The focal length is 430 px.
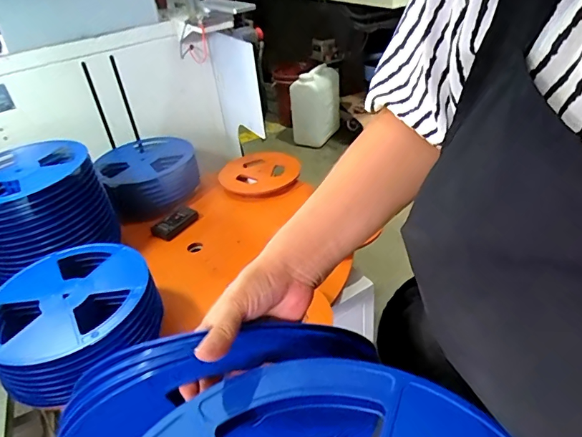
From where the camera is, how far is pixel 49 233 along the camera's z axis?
3.564 feet

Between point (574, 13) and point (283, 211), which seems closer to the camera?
point (574, 13)

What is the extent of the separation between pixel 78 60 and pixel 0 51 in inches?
8.90

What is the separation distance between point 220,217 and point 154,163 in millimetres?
288

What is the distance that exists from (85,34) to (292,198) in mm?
826

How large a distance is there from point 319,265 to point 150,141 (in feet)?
4.218

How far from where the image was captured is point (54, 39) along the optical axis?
151.0 centimetres

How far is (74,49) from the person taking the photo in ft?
4.328

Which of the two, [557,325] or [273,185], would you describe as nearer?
[557,325]

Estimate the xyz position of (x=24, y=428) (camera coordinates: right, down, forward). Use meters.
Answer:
(-0.738, 0.580, 1.200)

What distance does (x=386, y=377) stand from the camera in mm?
331

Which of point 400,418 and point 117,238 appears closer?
point 400,418

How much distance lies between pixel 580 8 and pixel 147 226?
4.199ft

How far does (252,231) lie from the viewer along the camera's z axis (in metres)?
1.295

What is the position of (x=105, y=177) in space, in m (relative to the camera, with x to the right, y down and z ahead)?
(-0.576, -0.128, 1.345)

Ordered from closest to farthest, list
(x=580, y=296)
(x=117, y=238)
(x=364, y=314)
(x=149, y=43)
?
(x=580, y=296) < (x=364, y=314) < (x=117, y=238) < (x=149, y=43)

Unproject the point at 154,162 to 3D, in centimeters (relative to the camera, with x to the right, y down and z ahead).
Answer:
(-43.9, -17.9, 139.8)

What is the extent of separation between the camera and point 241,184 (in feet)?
4.736

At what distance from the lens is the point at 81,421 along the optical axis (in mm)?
356

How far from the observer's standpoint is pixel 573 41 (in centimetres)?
19.2

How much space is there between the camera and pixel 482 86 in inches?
9.70

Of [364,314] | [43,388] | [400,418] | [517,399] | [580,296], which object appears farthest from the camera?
[364,314]

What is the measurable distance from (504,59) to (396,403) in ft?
0.766
